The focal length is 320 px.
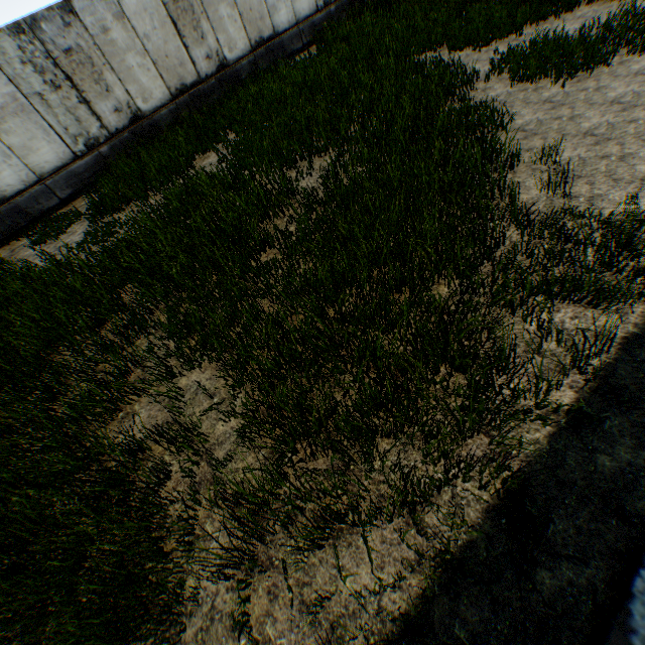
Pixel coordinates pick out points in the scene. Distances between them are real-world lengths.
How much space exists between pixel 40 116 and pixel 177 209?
593 cm

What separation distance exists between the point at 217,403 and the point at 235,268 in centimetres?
262

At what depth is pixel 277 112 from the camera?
9.60m

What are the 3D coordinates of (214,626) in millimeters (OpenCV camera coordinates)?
(-884, 2479, 2631)

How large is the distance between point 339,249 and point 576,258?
267cm

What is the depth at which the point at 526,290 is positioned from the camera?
3.22 m

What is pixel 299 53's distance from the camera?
532 inches

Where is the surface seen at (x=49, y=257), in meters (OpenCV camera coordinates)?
(-6.91, -1.65, 8.18)

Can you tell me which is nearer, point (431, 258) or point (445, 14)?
point (431, 258)

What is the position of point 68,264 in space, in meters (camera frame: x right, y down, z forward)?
(-5.71, -1.30, 7.23)

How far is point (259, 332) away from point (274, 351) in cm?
34

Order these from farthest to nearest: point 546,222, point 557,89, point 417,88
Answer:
point 417,88 → point 557,89 → point 546,222

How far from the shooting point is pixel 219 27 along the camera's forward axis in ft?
36.2

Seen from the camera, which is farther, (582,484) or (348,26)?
(348,26)

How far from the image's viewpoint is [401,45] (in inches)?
361

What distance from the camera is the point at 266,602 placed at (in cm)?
263

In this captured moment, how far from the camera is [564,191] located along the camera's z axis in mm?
4160

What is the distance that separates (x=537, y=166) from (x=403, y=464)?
15.9 feet

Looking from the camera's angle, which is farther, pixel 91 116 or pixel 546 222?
pixel 91 116

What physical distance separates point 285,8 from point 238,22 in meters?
2.24

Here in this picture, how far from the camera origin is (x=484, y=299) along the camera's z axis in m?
3.40

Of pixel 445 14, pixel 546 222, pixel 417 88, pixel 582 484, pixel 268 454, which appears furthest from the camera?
pixel 445 14

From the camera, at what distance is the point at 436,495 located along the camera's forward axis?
2730 millimetres
